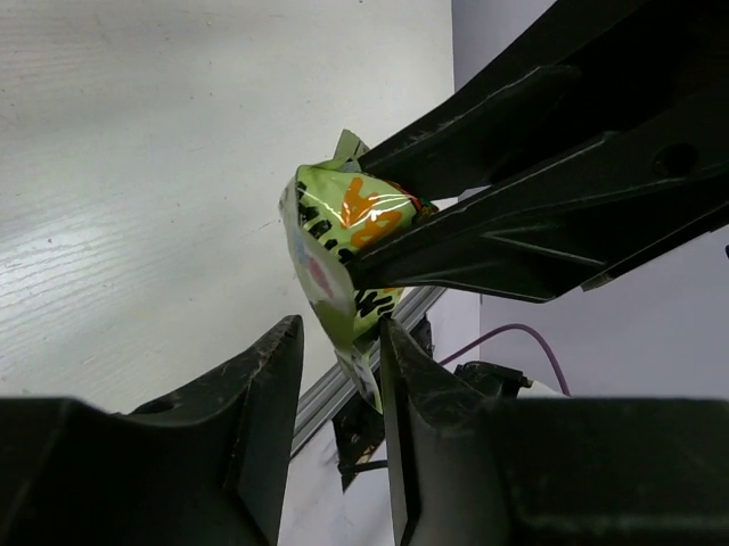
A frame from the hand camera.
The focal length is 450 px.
The crumpled green foil sachet at <342, 234> further away than point <103, 288>? Reply YES or NO. -> NO.
Find the distance between point <506, 304> and the camera. No need to be exact. Don't use digits. -> Seventy-two centimetres.
Estimate the true distance between point <506, 304> and the crumpled green foil sachet at <342, 234>. No need to be exact. Don't use digits. -> Sixty-six centimetres.
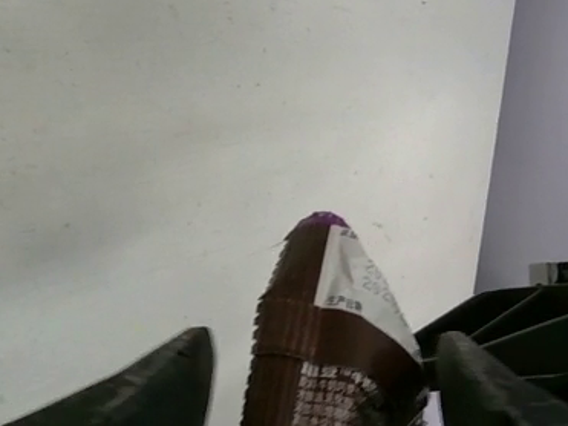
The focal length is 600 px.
Point <202, 270> further away than the brown bar at <325, 362>? Reply YES or NO. -> YES.
Find the distance between point <553, 140> and the camera. No need to be exact. Don't use digits. -> Sixty-three centimetres.
Estimate the true distance between point <23, 97> and the brown bar at <325, 362>. No need to be exact. Don't use digits. -> Sixteen centimetres.
